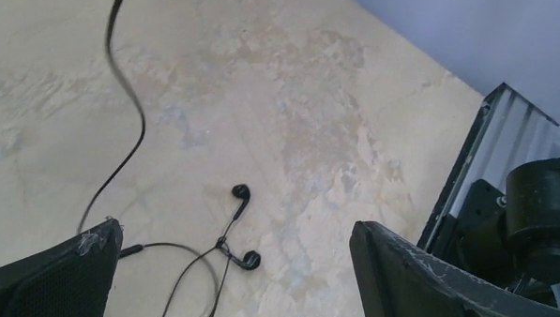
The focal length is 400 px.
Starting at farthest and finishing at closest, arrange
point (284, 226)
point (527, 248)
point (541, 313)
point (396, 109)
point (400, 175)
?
point (396, 109)
point (400, 175)
point (284, 226)
point (527, 248)
point (541, 313)

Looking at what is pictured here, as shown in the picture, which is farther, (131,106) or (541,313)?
(131,106)

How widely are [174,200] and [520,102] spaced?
520 mm

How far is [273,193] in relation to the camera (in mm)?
401

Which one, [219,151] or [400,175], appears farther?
[400,175]

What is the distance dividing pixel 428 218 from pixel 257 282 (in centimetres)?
21.1

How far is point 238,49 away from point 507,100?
397mm

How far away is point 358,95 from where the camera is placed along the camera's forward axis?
0.508 meters

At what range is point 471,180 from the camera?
0.491m

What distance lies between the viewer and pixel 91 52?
0.412 m

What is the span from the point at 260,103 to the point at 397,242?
1.111 feet

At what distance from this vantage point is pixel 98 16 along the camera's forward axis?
17.25 inches

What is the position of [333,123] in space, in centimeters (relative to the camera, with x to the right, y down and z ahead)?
(6.1, -4.1, 47.1)

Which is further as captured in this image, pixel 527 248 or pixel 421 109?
pixel 421 109

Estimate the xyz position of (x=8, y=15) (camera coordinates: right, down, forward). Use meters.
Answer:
(-0.279, -0.147, 0.402)

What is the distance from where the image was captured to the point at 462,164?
1.656 ft

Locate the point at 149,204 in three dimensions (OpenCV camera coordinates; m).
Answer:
(-0.116, 0.041, 0.354)

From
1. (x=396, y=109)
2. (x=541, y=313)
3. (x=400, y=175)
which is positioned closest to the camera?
(x=541, y=313)

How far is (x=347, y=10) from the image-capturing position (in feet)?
1.923

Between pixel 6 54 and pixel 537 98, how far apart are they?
67.3cm

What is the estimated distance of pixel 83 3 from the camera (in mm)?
441

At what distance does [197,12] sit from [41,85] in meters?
0.202

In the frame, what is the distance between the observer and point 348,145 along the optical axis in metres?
0.462
